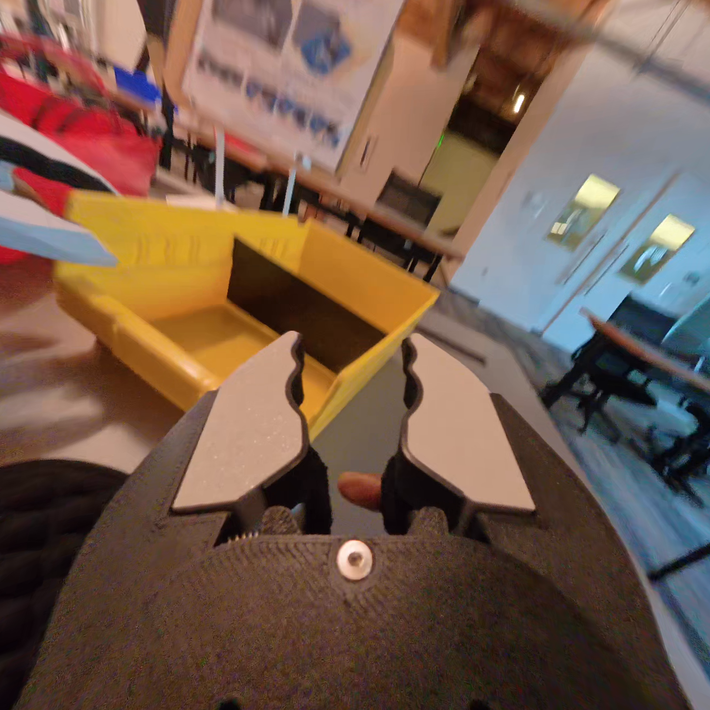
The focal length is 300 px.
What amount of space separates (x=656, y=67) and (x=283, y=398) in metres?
5.265

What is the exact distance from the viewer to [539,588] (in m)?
0.047

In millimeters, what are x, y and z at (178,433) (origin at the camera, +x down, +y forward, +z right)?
(20, 77, -46)

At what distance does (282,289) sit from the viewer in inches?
11.97

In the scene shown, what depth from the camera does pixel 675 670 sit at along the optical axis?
21.3 cm

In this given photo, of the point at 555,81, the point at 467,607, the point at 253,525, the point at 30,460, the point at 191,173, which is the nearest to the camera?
the point at 467,607

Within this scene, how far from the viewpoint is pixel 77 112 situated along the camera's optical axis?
0.386 metres

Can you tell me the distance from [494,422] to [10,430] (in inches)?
9.43

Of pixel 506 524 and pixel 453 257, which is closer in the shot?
pixel 506 524

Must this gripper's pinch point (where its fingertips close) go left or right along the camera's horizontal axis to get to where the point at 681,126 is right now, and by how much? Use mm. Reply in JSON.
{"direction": "right", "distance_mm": 3681}

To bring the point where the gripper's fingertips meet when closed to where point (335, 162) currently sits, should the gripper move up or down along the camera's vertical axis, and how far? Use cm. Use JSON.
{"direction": "up", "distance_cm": 31.5}

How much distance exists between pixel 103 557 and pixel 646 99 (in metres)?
5.471

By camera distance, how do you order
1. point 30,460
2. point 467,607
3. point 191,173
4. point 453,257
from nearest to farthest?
1. point 467,607
2. point 30,460
3. point 453,257
4. point 191,173

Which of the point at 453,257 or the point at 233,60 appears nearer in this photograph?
the point at 233,60

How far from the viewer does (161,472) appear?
0.068m

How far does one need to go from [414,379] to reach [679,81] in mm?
5323

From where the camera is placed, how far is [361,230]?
1.805m

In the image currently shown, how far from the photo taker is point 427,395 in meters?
0.091

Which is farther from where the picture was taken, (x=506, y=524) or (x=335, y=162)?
(x=335, y=162)

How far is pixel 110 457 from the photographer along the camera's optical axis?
171 mm

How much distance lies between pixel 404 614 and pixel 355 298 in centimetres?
38.7

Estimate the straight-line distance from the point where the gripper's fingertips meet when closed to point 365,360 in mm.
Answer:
32

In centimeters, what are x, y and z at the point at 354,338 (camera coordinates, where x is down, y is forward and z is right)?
(-1.6, 29.0, -0.1)

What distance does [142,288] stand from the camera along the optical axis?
9.82 inches

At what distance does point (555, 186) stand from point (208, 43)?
472.5 centimetres

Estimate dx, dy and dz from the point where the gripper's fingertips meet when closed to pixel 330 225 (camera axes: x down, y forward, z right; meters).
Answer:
(-1.839, 4.114, -0.346)

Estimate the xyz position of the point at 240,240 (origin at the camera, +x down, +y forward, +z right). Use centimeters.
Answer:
(-11.8, 30.6, -11.8)
